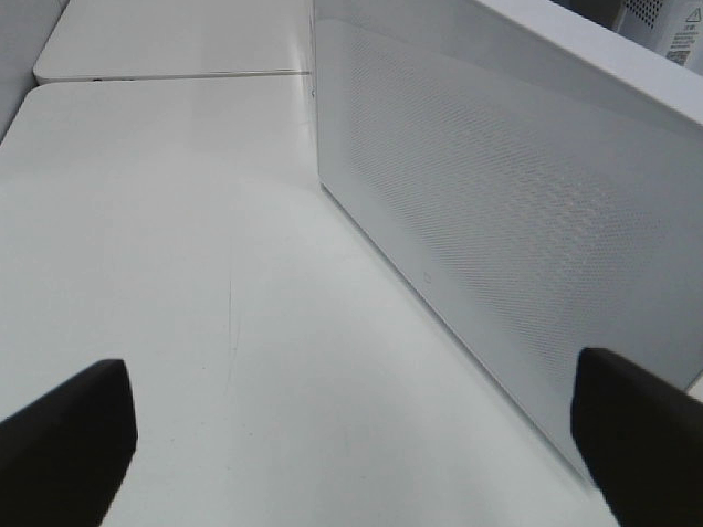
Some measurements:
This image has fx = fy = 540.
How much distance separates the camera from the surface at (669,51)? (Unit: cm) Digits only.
45.1
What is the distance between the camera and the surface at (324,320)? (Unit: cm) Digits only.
43.9
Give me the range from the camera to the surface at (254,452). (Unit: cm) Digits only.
37.2
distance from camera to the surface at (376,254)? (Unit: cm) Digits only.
48.5
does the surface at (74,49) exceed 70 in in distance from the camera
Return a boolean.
False
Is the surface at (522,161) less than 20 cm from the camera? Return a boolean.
False
